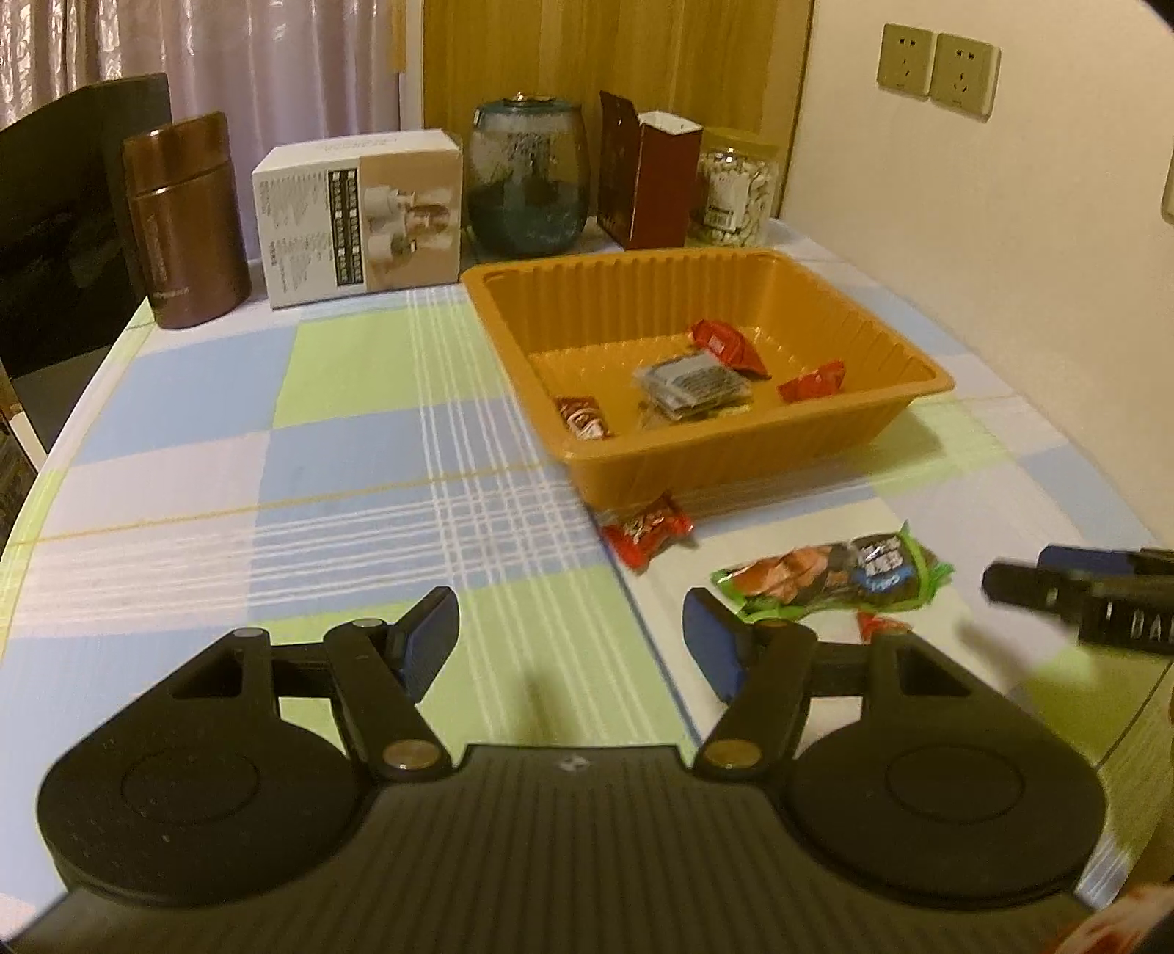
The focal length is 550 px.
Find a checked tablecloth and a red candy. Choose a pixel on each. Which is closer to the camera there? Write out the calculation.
Checked tablecloth: at (294, 470), depth ~ 28.9 cm
Red candy: at (648, 528), depth ~ 25.5 cm
Compare the depths: 25.5 < 28.9
Closer: red candy
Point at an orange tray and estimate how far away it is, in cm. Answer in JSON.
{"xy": [742, 470], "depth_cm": 29.2}
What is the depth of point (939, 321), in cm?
50.6
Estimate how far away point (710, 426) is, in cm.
23.4
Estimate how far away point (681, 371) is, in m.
0.330
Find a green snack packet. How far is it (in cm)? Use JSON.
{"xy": [833, 577], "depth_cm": 22.7}
